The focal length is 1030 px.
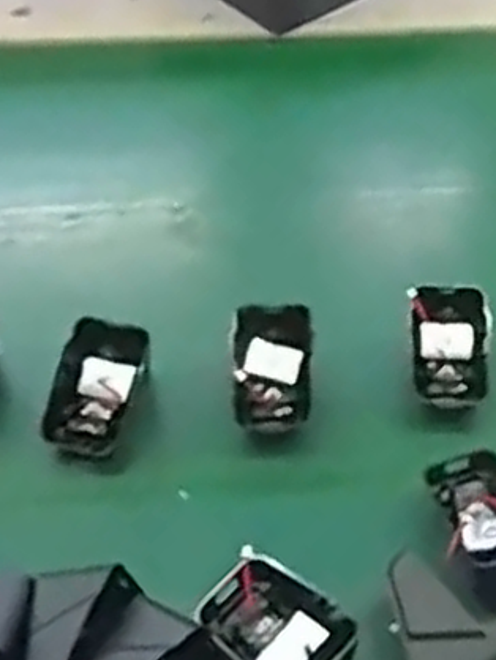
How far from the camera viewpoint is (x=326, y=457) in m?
0.559

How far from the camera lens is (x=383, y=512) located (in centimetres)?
54.1

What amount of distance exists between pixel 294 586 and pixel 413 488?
0.323 ft

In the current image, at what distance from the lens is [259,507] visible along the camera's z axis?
544mm

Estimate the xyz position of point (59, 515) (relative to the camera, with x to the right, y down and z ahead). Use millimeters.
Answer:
(-94, 92, 550)

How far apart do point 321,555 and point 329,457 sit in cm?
5.3

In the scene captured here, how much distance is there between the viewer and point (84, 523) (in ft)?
1.792

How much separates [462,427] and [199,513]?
146 millimetres

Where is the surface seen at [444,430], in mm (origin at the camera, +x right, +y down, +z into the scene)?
(107, 54, 561)

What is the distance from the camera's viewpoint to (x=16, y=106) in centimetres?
75.0

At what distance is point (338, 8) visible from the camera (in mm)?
812

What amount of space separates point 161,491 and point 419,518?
0.435 ft

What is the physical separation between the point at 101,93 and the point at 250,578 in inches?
16.02

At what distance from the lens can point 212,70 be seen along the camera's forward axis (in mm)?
764

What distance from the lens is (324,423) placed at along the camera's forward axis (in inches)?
22.55

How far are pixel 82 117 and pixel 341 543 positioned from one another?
382 mm

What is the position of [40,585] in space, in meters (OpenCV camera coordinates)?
(-0.089, 0.109, 0.478)

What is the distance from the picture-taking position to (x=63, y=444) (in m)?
0.561
